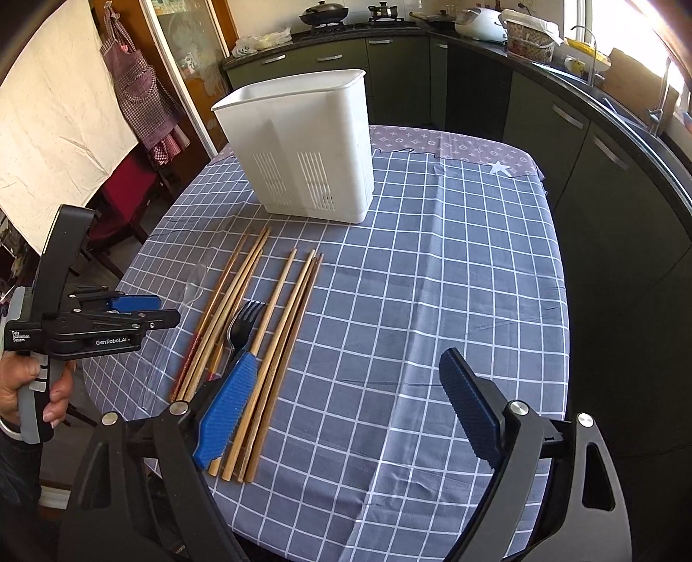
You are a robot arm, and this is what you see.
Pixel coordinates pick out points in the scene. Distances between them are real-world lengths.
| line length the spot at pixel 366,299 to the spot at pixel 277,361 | 97mm |
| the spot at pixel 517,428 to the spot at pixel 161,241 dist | 463mm |
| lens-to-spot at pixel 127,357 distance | 249mm |
